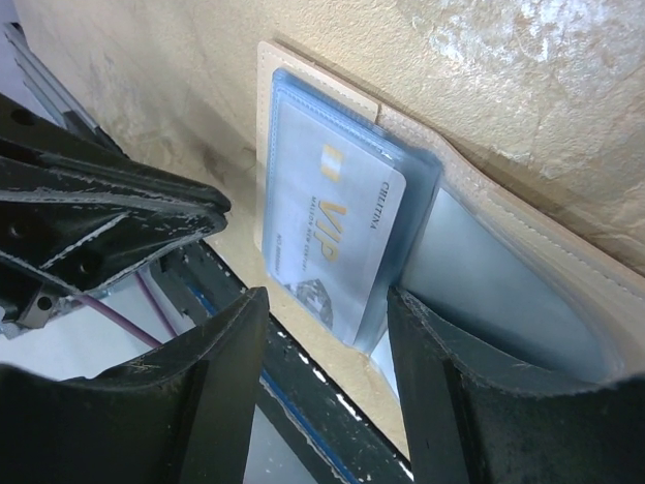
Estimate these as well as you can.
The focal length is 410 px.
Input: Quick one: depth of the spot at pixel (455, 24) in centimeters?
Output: around 9.7 centimeters
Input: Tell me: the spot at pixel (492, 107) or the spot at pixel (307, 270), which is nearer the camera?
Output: the spot at pixel (492, 107)
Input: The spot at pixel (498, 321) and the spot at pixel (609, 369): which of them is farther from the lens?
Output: the spot at pixel (498, 321)
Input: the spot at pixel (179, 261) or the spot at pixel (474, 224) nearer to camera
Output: the spot at pixel (474, 224)
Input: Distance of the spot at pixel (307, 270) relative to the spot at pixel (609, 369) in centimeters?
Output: around 10.5 centimeters
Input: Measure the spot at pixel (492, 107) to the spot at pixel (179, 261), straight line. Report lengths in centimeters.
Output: around 28.5 centimeters
